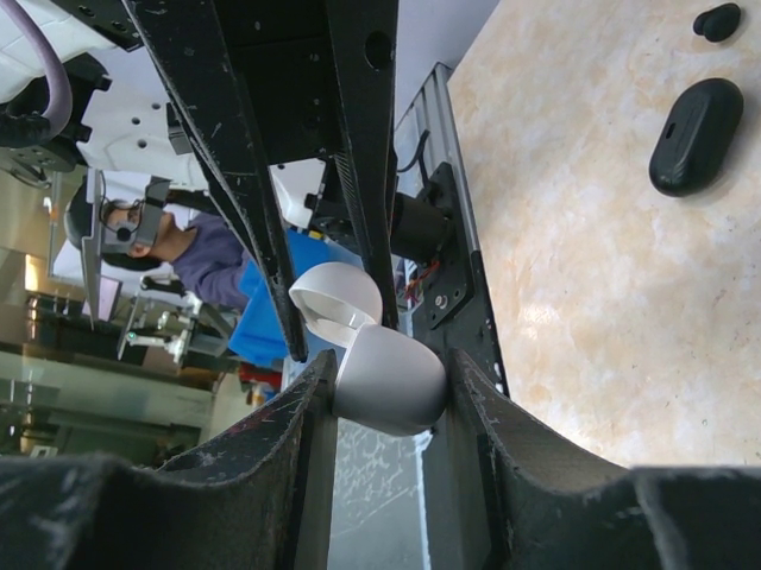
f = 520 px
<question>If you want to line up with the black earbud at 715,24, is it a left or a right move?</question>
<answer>right</answer>
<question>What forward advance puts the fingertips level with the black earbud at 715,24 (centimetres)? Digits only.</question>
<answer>23.2</answer>
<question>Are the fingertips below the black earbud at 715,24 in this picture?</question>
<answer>yes</answer>
